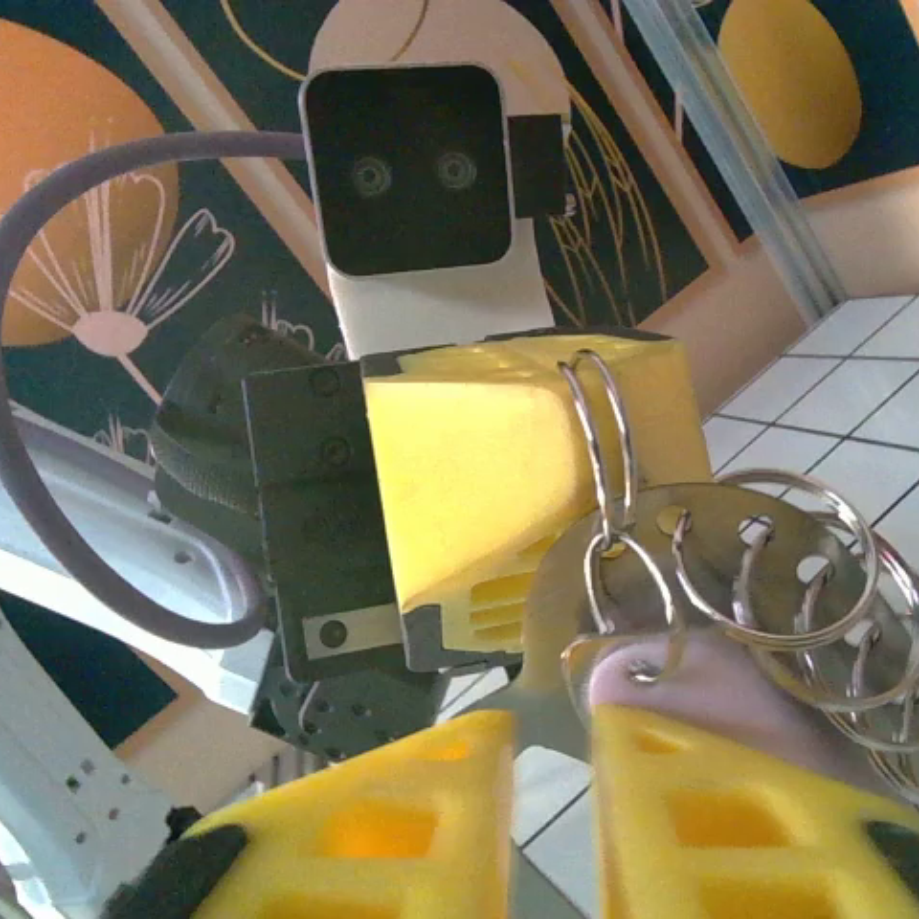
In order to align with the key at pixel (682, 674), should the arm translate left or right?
right
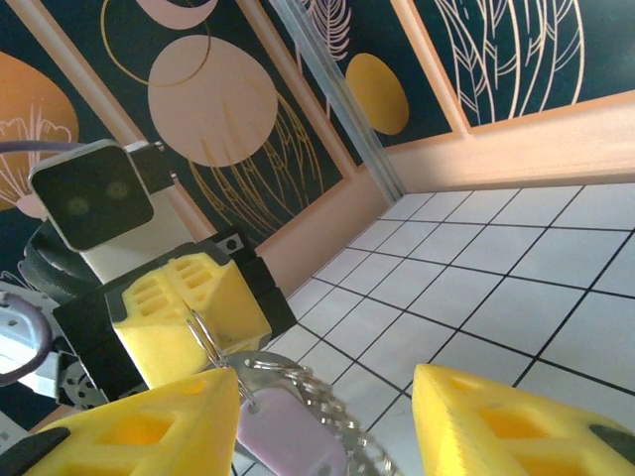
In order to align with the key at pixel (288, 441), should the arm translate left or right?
left
